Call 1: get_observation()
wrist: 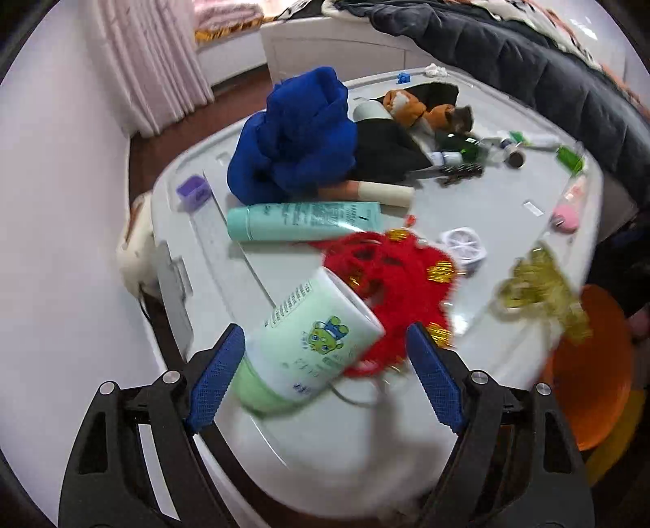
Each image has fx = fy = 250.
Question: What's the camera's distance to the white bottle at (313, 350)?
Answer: about 10.5 cm

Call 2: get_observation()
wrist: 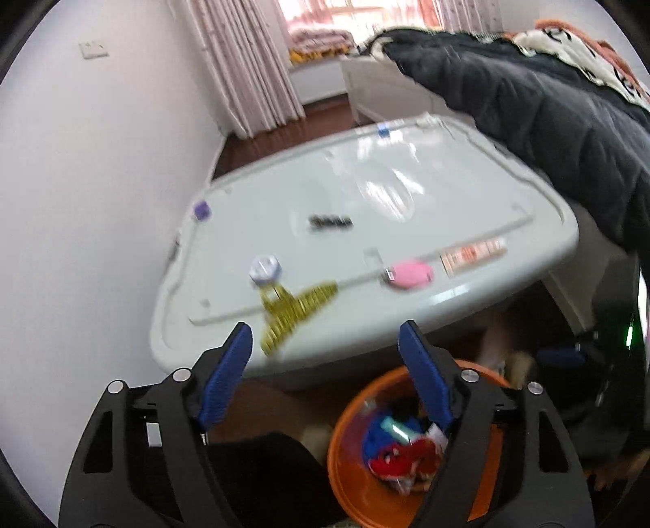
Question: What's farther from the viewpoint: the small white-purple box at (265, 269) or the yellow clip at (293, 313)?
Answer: the small white-purple box

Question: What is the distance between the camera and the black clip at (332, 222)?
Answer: about 33.5 cm

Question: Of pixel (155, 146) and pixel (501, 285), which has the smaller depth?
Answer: pixel (501, 285)

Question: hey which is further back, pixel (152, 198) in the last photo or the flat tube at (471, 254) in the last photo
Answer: pixel (152, 198) in the last photo

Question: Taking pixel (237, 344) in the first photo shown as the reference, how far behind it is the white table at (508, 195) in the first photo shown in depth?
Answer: about 9.9 cm

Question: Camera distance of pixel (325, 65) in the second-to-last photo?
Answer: about 80.0 cm

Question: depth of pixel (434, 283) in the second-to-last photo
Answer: about 15.2 cm

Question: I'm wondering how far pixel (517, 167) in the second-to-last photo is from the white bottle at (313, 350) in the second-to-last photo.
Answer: about 31.1 cm

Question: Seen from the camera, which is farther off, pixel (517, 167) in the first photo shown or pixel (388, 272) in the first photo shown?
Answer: pixel (517, 167) in the first photo shown

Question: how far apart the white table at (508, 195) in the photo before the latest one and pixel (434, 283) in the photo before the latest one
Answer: about 15.8 cm

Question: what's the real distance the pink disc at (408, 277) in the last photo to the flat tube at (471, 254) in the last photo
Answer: about 7.9 cm

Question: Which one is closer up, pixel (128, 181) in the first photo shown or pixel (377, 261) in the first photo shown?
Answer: pixel (377, 261) in the first photo shown

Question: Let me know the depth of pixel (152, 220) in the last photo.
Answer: about 66.6 cm

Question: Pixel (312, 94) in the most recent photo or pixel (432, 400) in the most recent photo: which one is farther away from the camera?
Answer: pixel (312, 94) in the most recent photo

